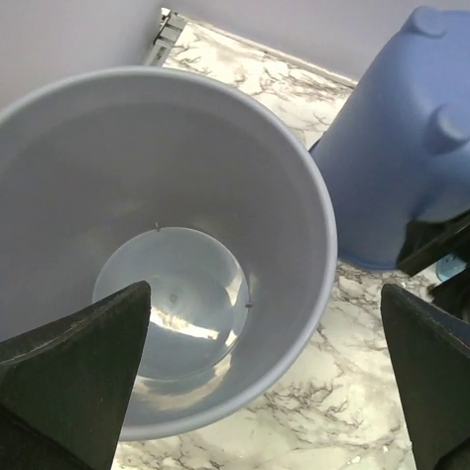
The separation between the fingertips and the grey bucket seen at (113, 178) measures 283 mm.
